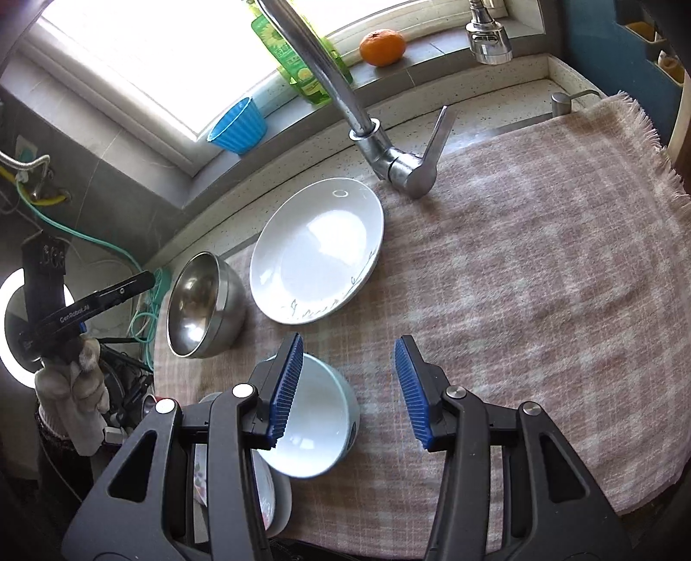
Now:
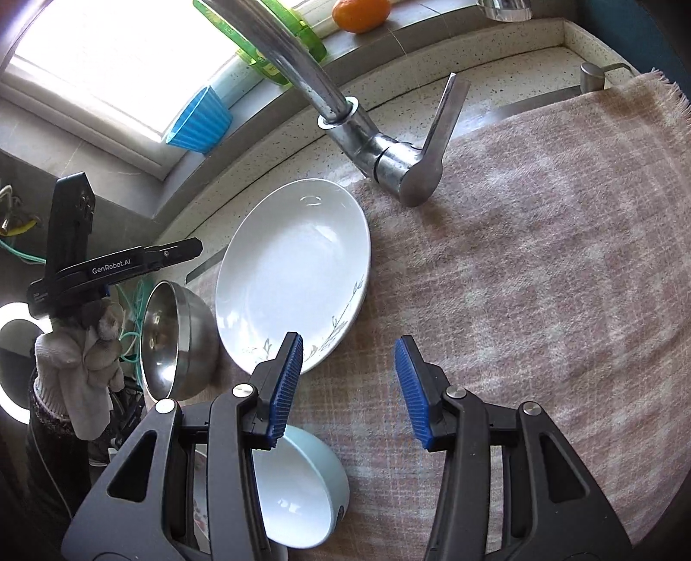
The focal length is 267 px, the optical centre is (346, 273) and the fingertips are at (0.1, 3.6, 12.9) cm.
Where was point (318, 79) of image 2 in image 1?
[352, 101]
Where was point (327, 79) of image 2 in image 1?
[357, 101]
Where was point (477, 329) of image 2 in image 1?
[460, 283]
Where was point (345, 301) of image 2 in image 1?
[362, 265]
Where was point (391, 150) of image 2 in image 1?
[400, 158]
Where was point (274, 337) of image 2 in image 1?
[300, 298]
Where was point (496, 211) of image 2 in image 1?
[475, 203]
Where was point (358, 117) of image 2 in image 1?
[379, 133]
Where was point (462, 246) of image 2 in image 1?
[449, 226]
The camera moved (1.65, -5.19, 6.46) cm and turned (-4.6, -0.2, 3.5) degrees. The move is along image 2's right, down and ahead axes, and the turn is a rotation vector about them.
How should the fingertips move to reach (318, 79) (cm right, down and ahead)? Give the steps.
Same point in image 1: (352, 101)
Lens distortion: too large to triangulate
Depth ≈ 13.9 cm
Right of the camera ≈ -1.8 cm
Down from the camera ≈ -12.6 cm
Offset = (right, down, depth) - fingertips = (-1.8, -12.6, 13.9) - (0.1, 3.6, 12.9) = (-1.9, -16.2, 1.0) cm
Between the fingers? no
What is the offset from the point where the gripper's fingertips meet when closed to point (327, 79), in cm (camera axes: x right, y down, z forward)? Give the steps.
Same point in image 1: (357, 101)
Lens distortion: too large to triangulate
Depth ≈ 14.3 cm
Right of the camera ≈ -1.3 cm
Down from the camera ≈ -12.9 cm
Offset = (right, down, depth) - fingertips = (-1.3, -12.9, 14.3) - (0.1, 3.6, 12.9) = (-1.4, -16.5, 1.4) cm
Between the fingers? no
